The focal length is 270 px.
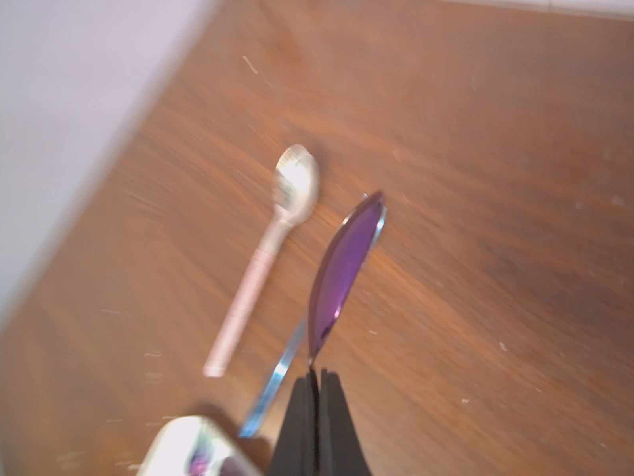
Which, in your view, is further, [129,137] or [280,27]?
[129,137]

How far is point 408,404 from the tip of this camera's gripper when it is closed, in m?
0.13

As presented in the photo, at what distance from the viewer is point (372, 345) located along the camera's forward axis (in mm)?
203

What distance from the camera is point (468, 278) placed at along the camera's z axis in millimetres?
194

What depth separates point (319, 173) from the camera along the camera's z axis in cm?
26.2

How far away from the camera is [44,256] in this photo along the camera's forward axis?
419 mm

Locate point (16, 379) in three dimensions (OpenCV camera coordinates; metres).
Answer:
(-0.430, 0.188, 0.360)

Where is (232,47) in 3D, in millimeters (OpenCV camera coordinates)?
(-118, -246, 363)

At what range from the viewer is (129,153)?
0.40 metres

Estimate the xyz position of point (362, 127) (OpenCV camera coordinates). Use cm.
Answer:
(4.3, -9.8, 25.6)

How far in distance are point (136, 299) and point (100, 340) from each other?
0.234 feet

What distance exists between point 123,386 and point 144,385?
0.03 meters

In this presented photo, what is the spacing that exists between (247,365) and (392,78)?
0.28 metres

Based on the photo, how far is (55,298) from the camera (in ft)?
1.24

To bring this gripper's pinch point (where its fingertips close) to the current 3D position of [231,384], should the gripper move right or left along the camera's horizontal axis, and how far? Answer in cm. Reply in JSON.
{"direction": "left", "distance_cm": 7.5}

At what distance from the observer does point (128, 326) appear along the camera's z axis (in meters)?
0.31

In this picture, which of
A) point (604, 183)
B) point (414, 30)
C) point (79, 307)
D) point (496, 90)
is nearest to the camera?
point (604, 183)

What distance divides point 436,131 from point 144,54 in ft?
1.53

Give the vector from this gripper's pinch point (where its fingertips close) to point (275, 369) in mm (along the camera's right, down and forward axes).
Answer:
(-32, 55, 132)

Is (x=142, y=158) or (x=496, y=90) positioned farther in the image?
(x=142, y=158)

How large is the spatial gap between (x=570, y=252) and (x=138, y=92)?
57.6 centimetres

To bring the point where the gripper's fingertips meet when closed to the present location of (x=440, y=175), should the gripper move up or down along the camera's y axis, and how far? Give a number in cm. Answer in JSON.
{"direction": "up", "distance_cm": 9.8}

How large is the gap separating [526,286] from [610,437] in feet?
0.27

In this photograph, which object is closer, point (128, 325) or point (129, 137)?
point (128, 325)

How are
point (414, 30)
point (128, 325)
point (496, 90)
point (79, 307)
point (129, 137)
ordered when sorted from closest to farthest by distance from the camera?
point (496, 90) → point (414, 30) → point (128, 325) → point (79, 307) → point (129, 137)

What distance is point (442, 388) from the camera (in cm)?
18.0

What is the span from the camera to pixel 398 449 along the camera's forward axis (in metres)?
0.18
